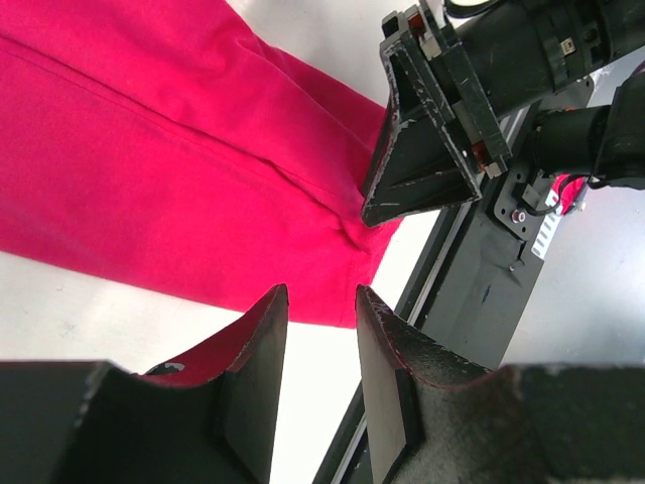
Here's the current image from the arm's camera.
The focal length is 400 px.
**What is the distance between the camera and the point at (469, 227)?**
38.4 centimetres

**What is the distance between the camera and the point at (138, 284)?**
24.6 centimetres

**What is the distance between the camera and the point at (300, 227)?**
28.6 centimetres

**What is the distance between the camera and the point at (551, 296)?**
46.0 centimetres

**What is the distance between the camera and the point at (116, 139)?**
22.9 centimetres

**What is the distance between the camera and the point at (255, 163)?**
26.2 centimetres

